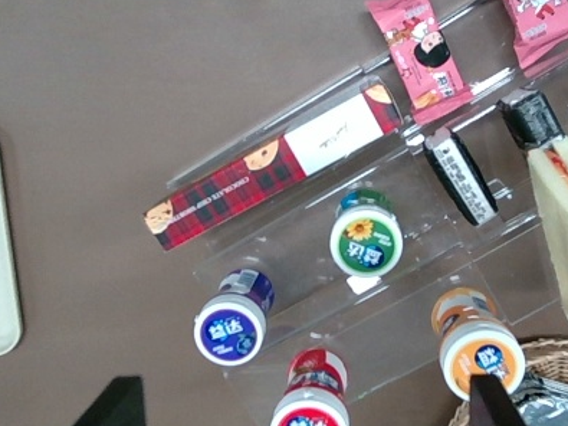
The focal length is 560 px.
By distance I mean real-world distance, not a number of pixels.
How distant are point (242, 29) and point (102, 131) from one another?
183mm

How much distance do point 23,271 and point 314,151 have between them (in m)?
0.39

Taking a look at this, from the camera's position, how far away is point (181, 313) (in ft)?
2.10

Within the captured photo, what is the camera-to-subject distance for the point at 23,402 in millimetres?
696

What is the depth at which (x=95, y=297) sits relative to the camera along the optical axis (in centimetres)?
65.0

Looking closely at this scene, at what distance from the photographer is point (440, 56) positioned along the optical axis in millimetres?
474

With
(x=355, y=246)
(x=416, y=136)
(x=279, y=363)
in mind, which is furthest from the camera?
(x=279, y=363)

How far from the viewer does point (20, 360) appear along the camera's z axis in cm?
68.2

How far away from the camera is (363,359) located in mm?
620

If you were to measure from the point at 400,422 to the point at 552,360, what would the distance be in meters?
0.19

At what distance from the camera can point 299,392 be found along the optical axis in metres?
0.40

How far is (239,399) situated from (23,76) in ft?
1.39

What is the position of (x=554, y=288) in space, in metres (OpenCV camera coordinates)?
(0.293, 0.083, 0.575)

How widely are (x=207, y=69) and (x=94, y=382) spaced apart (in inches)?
15.14

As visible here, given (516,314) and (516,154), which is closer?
(516,154)

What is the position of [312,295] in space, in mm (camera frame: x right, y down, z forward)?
(32, 88, 598)

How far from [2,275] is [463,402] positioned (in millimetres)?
536

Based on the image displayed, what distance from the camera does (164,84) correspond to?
58.1 centimetres

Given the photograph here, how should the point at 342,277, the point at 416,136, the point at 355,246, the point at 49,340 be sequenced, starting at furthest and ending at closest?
1. the point at 49,340
2. the point at 342,277
3. the point at 416,136
4. the point at 355,246

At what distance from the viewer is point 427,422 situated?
24.94 inches

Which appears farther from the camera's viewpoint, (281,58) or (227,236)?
(227,236)

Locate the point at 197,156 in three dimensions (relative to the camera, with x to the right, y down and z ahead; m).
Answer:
(-0.089, -0.060, 0.594)

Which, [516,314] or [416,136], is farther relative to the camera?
[516,314]
